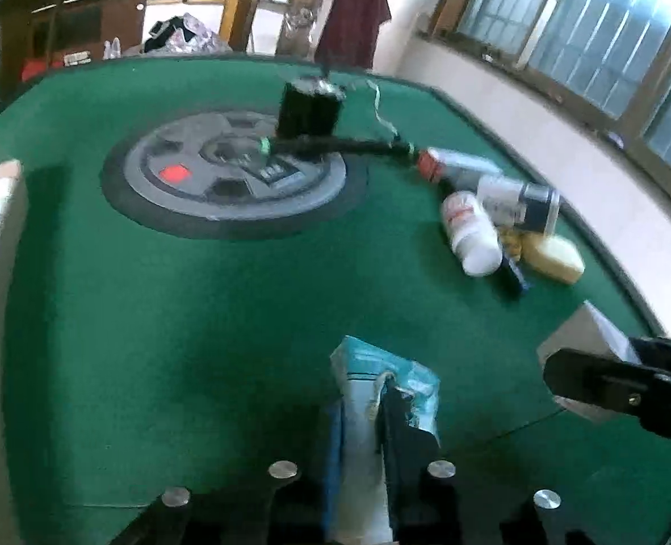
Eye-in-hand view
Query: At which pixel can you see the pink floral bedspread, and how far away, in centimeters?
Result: No pink floral bedspread in this image.
